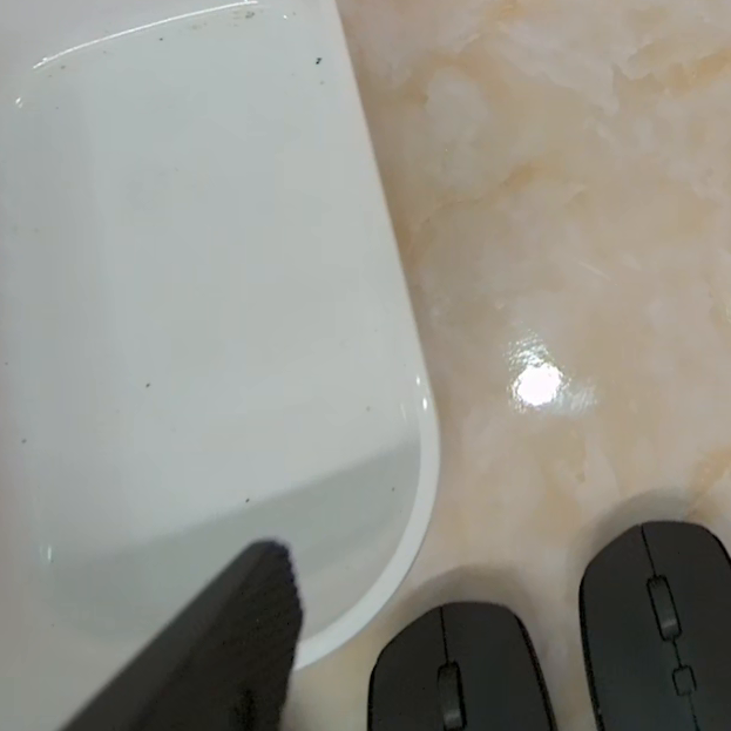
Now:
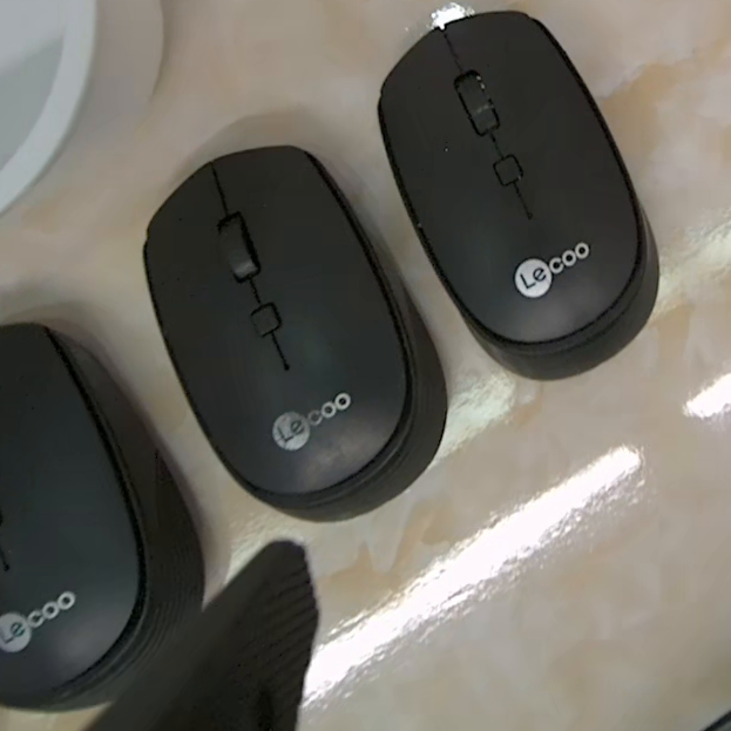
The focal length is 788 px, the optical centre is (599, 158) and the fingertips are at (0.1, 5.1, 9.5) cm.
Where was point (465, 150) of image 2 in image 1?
[649, 651]
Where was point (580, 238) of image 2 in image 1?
out of view
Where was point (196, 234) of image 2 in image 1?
[418, 674]
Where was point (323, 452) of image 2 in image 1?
out of view
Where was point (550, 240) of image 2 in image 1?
out of view
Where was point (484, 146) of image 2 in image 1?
[666, 650]
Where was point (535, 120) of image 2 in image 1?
[709, 636]
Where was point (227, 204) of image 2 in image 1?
[447, 652]
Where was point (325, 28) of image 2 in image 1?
[544, 500]
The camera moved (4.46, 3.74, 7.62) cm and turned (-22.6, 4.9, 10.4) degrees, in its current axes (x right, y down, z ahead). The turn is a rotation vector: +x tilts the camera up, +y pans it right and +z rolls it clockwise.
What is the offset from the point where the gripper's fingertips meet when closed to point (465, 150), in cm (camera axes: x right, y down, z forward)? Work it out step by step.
Match in image 1: (649, 651)
Lens distortion: small
Without the rotation = (649, 651) rotated by (22.6, -4.9, -10.4) degrees = (629, 281)
Shift in x = 629 − 465 = 164 px
Pixels from centre = 629 − 599 = 30 px
Depth = (focal length × move right − pixels from centre × move ahead) / shift = (788 × 4.46 − 30 × 7.62) / 164 = (3514.48 − 228.6) / 164 = 3285.88 / 164 = 20.0 cm
Right of the camera = (x − centre x) × depth / focal length = (465 − 599) × 20.0 / 788 = -3.4 cm
Down from the camera = (y − centre y) × depth / focal length = (150 − 158) × 20.0 / 788 = -0.2 cm
From the fingertips = (right, down, depth) − fingertips = (-3.4, -0.2, 20.0) − (0.1, 5.1, 9.5) = (-3.5, -5.3, 10.5) cm
Is that point where the fingertips would close? no
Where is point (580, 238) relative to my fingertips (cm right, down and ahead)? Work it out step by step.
Match in image 1: out of view, so can't triangulate
Estimated depth ≈ 20.6 cm
Right of the camera = (x − centre x) × depth / focal length = (580 − 599) × 20.6 / 788 = -0.5 cm
Down from the camera = (y − centre y) × depth / focal length = (238 − 158) × 20.6 / 788 = 2.1 cm
From the fingertips = (right, down, depth) − fingertips = (-0.5, 2.1, 20.6) − (0.1, 5.1, 9.5) = (-0.6, -3.0, 11.1) cm
Is that point where the fingertips would close? no
